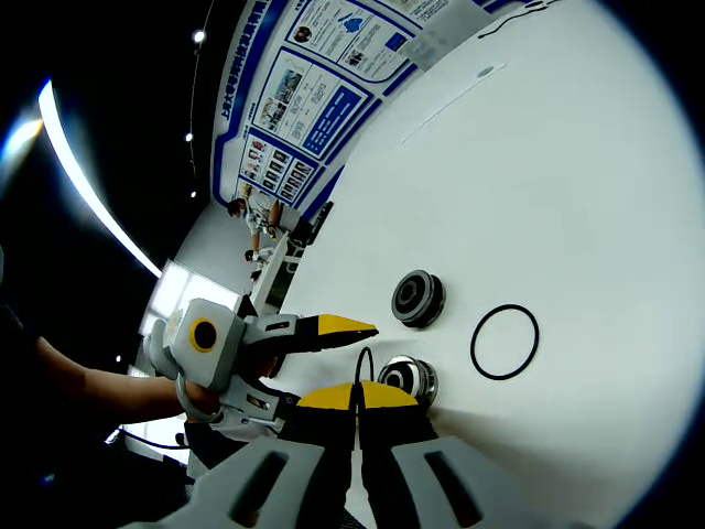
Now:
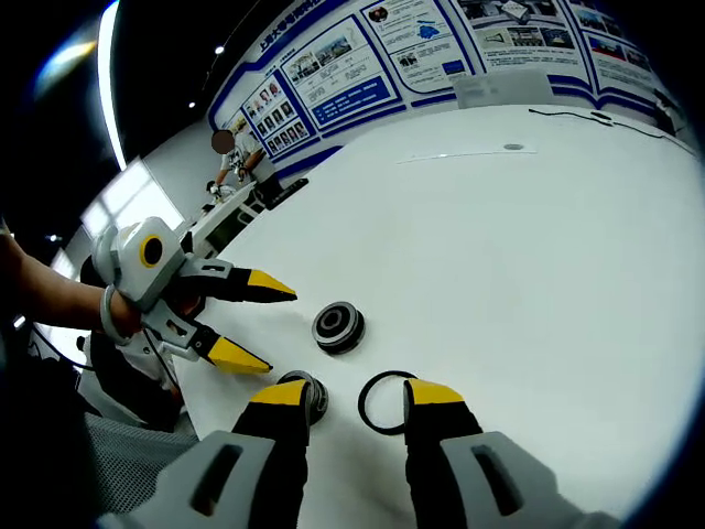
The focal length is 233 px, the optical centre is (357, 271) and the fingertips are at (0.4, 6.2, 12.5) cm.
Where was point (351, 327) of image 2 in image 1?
[430, 290]
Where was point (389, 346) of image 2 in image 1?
[476, 290]
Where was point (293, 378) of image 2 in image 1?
[393, 366]
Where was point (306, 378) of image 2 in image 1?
[407, 361]
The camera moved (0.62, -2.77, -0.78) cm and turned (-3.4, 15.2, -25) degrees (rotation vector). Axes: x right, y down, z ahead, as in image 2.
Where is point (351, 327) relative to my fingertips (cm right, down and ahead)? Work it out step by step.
Same point in image 1: (430, 290)
Lens distortion: small
Corrected for the turn = (430, 290) rotated by (3.4, -15.2, 25) degrees = (356, 291)
Parallax in y = 291 − 327 = -36 px
Pixels from centre = 291 − 271 = 20 px
Depth = (focal length × move down − pixels from centre × move ahead) / parallax = (233 × (-2.77) − 20 × (-0.78)) / (-36) = (-645.41 − (-15.6)) / (-36) = -629.81 / (-36) = 17.5 cm
Right of the camera = (x − centre x) × depth / focal length = (351 − 357) × 17.5 / 233 = -0.5 cm
Down from the camera = (y − centre y) × depth / focal length = (327 − 271) × 17.5 / 233 = 4.2 cm
From the fingertips = (right, down, depth) − fingertips = (-0.5, 4.2, 17.5) − (0.4, 6.2, 12.5) = (-0.9, -2.0, 5.0) cm
If I closed now, would that point be between the fingertips? no
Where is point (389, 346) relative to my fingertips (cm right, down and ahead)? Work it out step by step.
Same point in image 1: (476, 290)
Lens distortion: small
Corrected for the turn = (476, 290) rotated by (3.4, -15.2, 25) degrees = (393, 307)
Parallax in y = 307 − 346 = -39 px
Pixels from centre = 307 − 271 = 36 px
Depth = (focal length × move down − pixels from centre × move ahead) / parallax = (233 × (-2.77) − 36 × (-0.78)) / (-39) = (-645.41 − (-28.08)) / (-39) = -617.33 / (-39) = 15.8 cm
Right of the camera ≈ 2.3 cm
Down from the camera ≈ 5.3 cm
From the fingertips = (right, down, depth) − fingertips = (2.3, 5.3, 15.8) − (0.4, 6.2, 12.5) = (1.9, -0.9, 3.3) cm
If I closed now, would that point be between the fingertips? no
